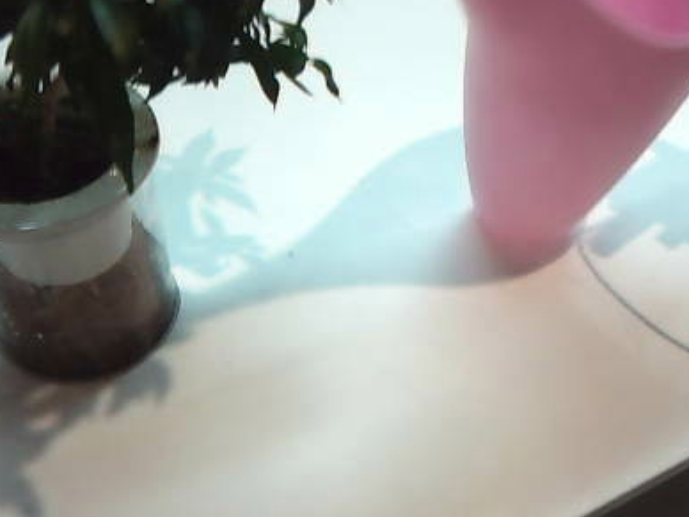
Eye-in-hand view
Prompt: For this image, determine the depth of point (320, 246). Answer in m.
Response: about 0.534 m

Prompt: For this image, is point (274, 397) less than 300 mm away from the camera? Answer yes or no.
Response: no

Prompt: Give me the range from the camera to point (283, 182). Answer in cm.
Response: about 56.8 cm

